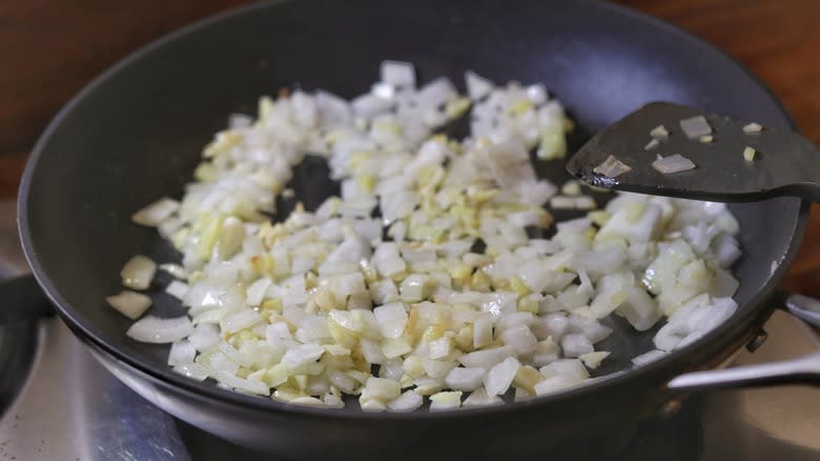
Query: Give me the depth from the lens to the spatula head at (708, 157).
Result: 46.6 cm.
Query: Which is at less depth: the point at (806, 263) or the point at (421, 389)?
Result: That would be the point at (421, 389).
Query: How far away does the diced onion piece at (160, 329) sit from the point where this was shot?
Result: Around 47.5 cm.
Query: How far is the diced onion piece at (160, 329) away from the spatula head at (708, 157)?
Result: About 20.0 cm apart.
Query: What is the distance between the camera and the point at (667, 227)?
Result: That's 49.9 cm.
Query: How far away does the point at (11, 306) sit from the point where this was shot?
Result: Roughly 48.4 cm from the viewpoint.
